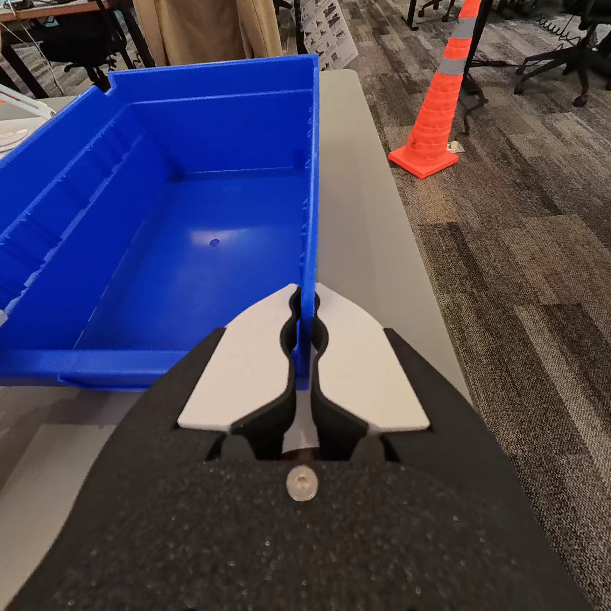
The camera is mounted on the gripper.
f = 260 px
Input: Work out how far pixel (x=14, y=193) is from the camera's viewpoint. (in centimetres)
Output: Pixel (x=14, y=193) sits about 17.6 centimetres away.
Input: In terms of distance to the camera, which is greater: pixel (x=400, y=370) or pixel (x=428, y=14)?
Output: It would be pixel (x=428, y=14).
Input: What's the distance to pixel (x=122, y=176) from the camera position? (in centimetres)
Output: It's about 25.8 centimetres away.
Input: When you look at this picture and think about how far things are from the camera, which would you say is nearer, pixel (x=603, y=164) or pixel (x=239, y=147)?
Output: Pixel (x=239, y=147) is in front.
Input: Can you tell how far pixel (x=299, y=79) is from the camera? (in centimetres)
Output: Looks like 25.3 centimetres.
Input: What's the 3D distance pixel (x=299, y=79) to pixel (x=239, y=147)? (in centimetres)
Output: My estimate is 9.6 centimetres.
